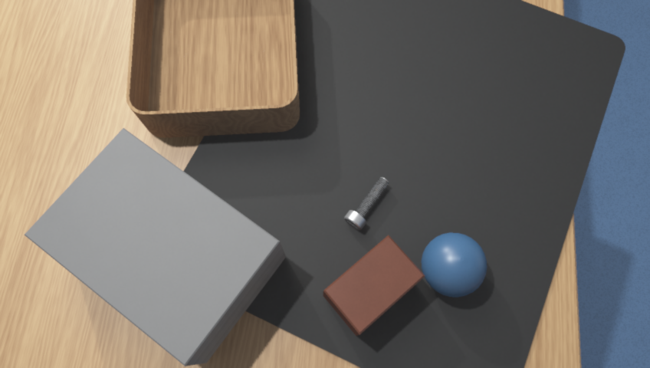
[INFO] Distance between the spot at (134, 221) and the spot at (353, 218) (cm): 14.5
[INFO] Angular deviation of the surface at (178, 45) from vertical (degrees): 90
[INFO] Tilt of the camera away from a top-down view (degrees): 18
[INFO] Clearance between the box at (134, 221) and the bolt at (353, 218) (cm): 5.0
